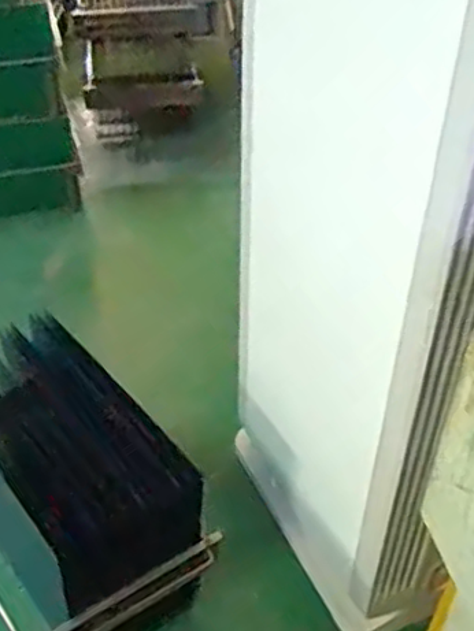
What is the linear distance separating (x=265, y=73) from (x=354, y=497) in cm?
86.2

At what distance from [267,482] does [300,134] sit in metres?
0.752

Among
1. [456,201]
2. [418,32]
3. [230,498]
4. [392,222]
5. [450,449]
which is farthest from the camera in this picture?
[230,498]

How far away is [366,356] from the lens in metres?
1.729

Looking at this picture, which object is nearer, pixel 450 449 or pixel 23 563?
pixel 450 449

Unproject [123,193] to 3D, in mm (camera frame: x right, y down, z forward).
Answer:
(-398, -424, 2853)

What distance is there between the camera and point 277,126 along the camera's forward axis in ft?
5.169

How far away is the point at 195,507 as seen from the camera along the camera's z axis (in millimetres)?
1642

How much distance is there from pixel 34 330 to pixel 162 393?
60.3cm

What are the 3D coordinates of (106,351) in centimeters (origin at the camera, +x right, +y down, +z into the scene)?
(-41.1, 11.3, 251.5)

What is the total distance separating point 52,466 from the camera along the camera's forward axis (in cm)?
173.4

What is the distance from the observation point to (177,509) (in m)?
1.636

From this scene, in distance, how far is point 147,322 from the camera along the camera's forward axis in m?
2.555

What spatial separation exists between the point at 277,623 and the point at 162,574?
306 mm

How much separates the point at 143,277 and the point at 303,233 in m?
1.029

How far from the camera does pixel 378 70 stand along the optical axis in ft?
4.817

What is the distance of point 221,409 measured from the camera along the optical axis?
2.256 meters

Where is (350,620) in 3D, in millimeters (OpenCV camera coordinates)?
(227, 616, 1608)

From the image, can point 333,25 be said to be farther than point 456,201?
Yes

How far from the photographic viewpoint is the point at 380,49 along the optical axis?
1.443 meters

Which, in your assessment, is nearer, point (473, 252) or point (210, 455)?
point (473, 252)

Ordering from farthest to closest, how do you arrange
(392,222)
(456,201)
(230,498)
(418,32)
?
(230,498)
(392,222)
(418,32)
(456,201)

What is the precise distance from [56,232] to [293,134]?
1386 mm
